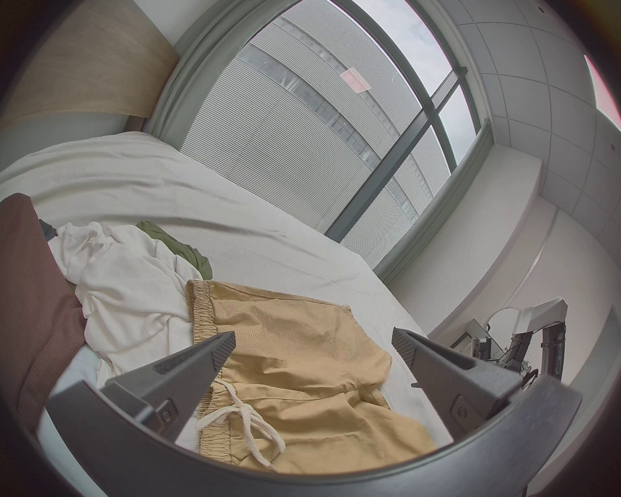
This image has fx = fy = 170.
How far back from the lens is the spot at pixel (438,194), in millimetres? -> The spot at pixel (438,194) sits about 1518 millimetres away.
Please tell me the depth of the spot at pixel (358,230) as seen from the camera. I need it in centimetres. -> Looks like 151.7 centimetres.
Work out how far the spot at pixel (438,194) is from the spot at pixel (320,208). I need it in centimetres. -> I get 135.3 centimetres.
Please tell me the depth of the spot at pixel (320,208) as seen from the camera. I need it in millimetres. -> Roughly 1380 millimetres.
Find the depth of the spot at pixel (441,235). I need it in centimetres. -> About 169.7 centimetres.
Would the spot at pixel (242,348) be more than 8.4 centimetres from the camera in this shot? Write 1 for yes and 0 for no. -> 1
